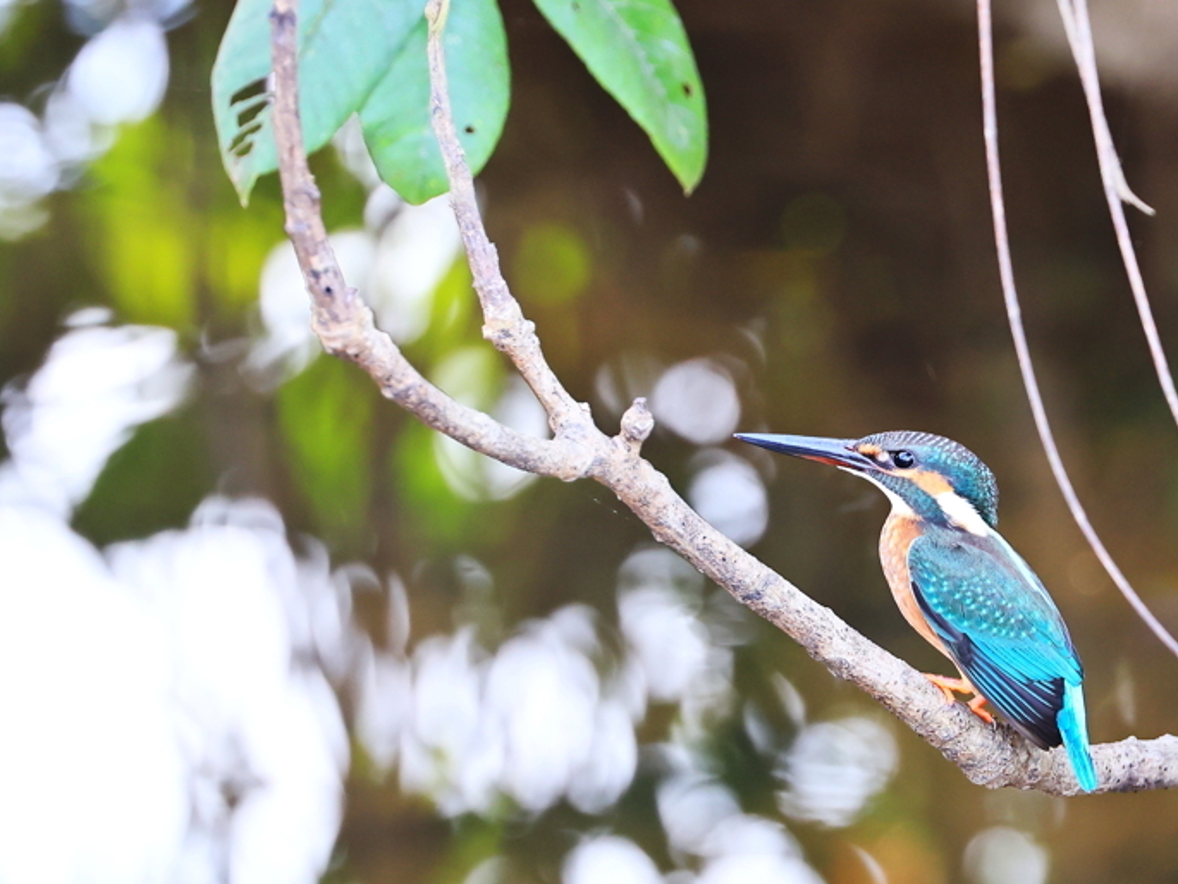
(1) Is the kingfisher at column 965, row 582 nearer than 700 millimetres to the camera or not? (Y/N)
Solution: Y.
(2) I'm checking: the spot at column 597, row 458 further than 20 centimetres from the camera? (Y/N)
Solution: Y.
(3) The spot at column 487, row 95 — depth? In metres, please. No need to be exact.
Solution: 0.52 metres.
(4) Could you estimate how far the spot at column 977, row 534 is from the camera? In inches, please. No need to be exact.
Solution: 22 inches.
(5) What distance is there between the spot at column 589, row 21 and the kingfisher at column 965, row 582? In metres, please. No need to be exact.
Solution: 0.23 metres.
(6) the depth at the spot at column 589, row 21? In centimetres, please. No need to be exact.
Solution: 55 centimetres.
